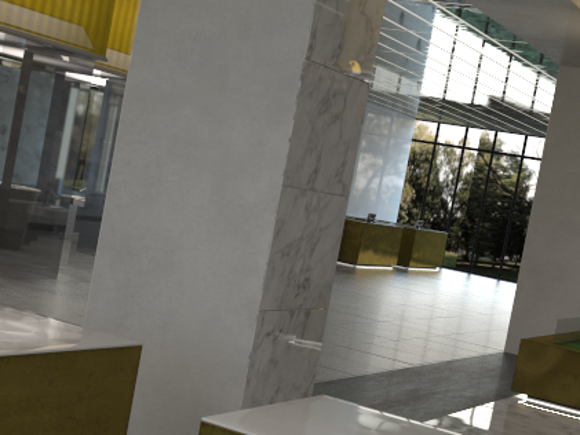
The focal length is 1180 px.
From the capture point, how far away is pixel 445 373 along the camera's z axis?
704 inches

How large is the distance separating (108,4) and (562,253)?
933 cm

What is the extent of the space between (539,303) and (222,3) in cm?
1405

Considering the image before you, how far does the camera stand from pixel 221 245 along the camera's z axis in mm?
9418

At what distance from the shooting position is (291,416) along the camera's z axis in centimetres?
642

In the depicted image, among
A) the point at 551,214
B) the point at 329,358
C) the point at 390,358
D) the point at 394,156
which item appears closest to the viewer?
the point at 329,358

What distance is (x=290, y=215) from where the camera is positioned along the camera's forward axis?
9438 mm

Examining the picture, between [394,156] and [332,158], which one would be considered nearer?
[332,158]

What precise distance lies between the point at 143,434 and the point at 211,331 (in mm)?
1074

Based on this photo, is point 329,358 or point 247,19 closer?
point 247,19

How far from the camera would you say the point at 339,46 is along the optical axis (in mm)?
9704

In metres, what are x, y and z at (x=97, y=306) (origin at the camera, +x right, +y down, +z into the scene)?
(-1.65, 0.76, 9.90)

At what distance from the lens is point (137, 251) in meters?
9.76

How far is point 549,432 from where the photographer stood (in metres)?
14.5

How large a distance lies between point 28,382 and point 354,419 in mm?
1900

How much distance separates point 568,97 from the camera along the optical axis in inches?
873

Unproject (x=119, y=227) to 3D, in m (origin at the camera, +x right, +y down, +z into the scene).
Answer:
(-1.45, 0.09, 9.84)

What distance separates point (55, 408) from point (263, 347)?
2.65m

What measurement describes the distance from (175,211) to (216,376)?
139 centimetres

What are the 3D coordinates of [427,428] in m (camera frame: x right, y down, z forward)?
(0.77, 1.21, 6.87)

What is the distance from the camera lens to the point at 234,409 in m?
9.30

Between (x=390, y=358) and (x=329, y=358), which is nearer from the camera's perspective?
(x=329, y=358)

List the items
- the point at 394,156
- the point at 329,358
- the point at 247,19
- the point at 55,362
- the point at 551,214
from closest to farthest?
the point at 55,362 < the point at 247,19 < the point at 329,358 < the point at 551,214 < the point at 394,156
